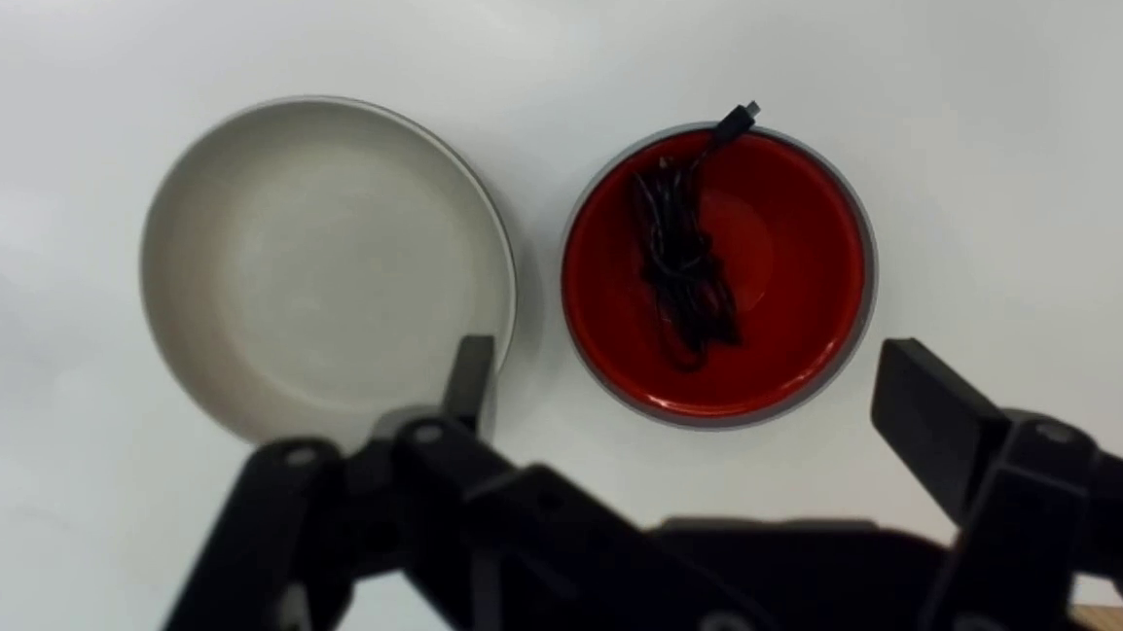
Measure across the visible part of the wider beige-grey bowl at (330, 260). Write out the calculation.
Real span: about 20.2 cm
Edges: (237, 113), (397, 407)
Apparent span = sqrt((397 - 237)^2 + (407 - 113)^2) = 335 px
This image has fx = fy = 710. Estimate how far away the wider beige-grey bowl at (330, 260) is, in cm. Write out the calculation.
Distance = focal length * real span / apparent span = 710 * 20.2 / 335 = 42.8 cm
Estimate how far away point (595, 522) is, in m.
0.088
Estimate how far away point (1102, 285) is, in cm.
46.6
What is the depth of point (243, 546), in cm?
9.0
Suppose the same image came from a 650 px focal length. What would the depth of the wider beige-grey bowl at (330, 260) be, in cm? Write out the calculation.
Distance = focal length * real span / apparent span = 650 * 20.2 / 335 = 39.2 cm
